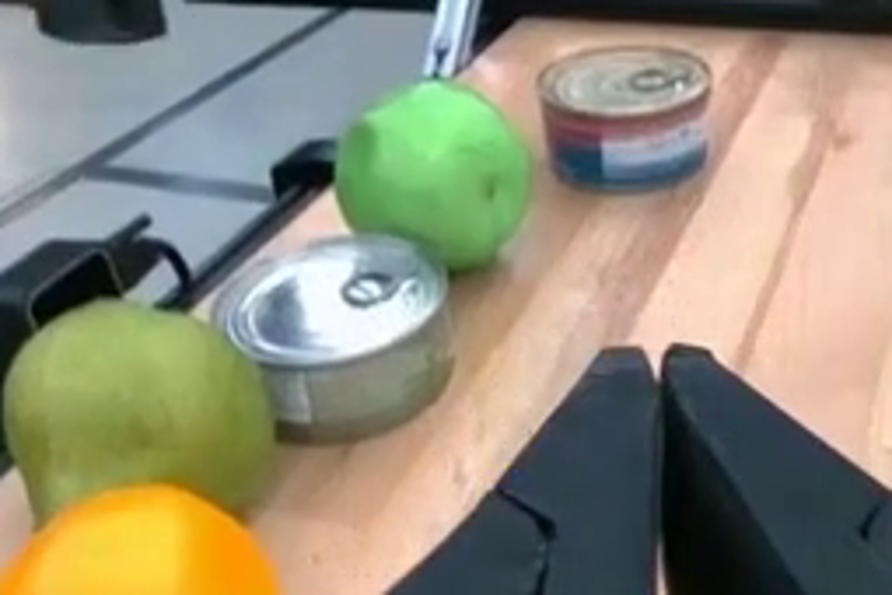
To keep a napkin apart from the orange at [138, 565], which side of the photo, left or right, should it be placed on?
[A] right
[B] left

A

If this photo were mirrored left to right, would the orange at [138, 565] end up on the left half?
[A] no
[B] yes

A

